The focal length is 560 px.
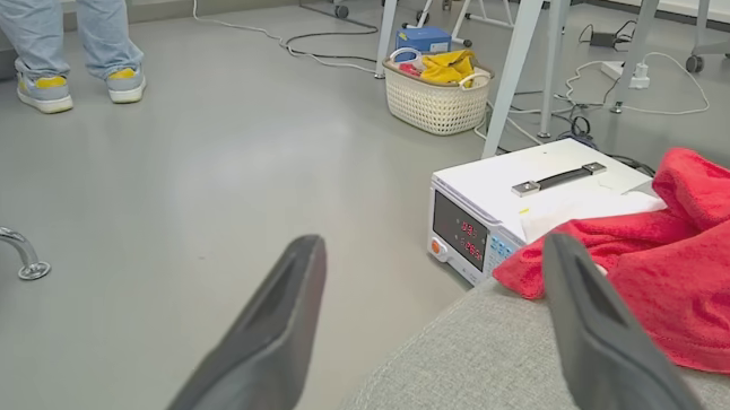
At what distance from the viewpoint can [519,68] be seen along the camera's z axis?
1.155 meters

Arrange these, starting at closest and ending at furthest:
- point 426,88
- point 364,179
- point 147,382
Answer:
point 147,382 < point 364,179 < point 426,88

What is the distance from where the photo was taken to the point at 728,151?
1420 millimetres

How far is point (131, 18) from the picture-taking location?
2.535 metres

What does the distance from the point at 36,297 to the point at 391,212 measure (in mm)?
633

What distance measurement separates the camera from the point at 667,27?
2782 millimetres

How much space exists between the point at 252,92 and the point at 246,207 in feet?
2.373

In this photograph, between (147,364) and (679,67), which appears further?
(679,67)

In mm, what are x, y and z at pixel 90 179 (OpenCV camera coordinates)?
(-605, -58, 1273)

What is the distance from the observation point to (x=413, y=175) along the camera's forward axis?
1277 mm

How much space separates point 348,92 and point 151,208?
818mm

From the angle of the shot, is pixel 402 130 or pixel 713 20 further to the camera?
pixel 713 20

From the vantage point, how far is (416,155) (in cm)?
137.3

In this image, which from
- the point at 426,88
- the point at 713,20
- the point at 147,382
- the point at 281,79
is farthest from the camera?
the point at 713,20

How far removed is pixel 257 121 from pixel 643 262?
1372mm

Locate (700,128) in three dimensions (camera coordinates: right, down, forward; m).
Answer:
(0.994, -0.231, 1.560)

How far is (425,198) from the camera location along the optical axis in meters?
1.182

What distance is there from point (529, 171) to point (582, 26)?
2.126m

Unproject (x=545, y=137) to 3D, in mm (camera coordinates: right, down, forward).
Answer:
(492, -186, 1472)

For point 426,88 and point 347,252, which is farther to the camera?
point 426,88

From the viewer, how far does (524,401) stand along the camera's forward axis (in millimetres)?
283

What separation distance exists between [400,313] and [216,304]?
0.962ft

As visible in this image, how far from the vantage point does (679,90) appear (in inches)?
73.16
